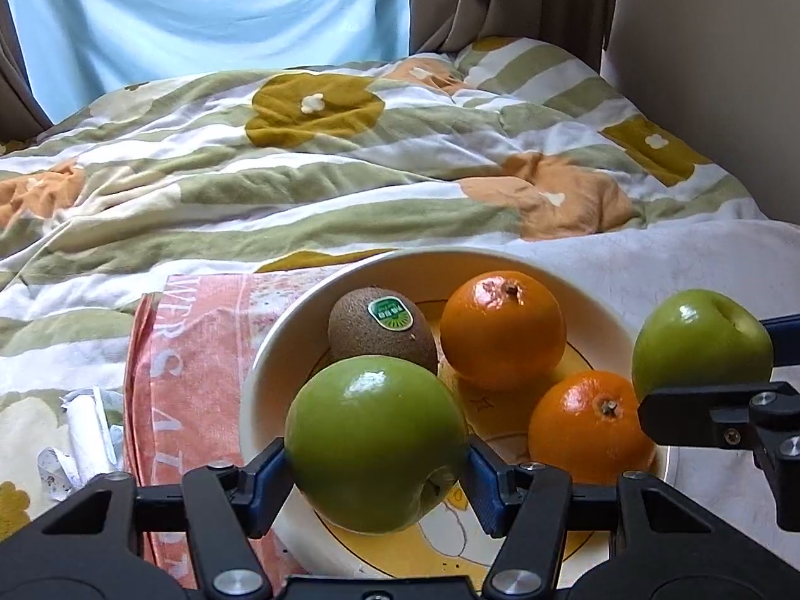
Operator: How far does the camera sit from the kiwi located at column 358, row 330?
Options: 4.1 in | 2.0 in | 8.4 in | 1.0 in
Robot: 8.4 in
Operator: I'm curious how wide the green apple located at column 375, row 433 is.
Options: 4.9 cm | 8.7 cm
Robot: 4.9 cm
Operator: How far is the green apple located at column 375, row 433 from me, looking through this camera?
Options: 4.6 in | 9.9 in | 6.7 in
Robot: 4.6 in
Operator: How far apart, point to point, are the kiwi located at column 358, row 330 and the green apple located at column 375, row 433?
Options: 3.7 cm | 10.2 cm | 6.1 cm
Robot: 10.2 cm
